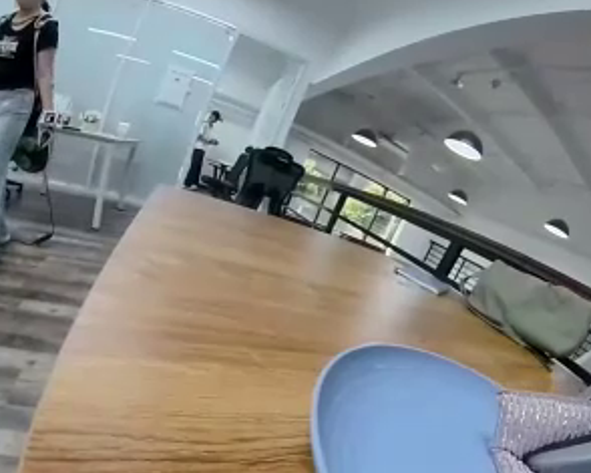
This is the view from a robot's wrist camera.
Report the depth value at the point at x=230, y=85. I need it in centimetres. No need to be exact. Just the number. 419
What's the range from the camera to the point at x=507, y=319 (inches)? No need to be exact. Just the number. 23
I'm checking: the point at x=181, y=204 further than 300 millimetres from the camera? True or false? True.
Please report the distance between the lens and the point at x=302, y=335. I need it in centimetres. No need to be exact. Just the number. 27
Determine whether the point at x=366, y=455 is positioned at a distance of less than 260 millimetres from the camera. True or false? True.
